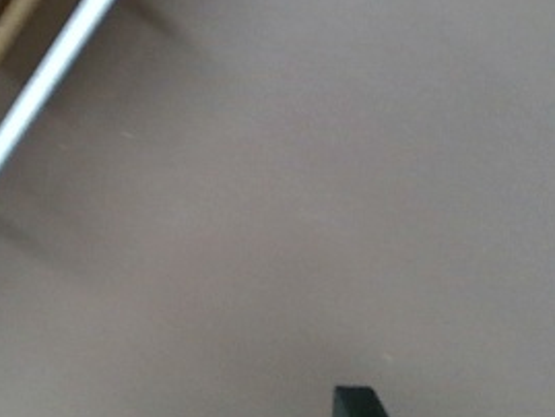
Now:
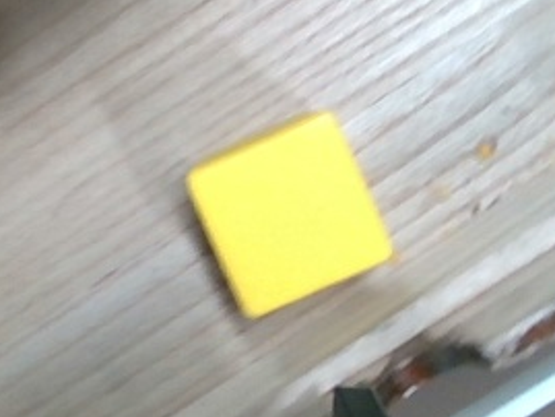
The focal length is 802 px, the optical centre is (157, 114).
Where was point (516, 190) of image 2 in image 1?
out of view
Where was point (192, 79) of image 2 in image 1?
out of view
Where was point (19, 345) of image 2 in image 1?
out of view
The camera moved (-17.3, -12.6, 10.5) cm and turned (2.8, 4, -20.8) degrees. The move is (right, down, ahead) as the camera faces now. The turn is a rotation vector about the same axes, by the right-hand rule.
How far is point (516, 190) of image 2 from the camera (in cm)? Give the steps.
In image 1: out of view, so can't triangulate
Depth by eye ~ 28.4 cm
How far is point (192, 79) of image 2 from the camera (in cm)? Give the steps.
In image 1: out of view, so can't triangulate
Depth by eye ~ 29.4 cm
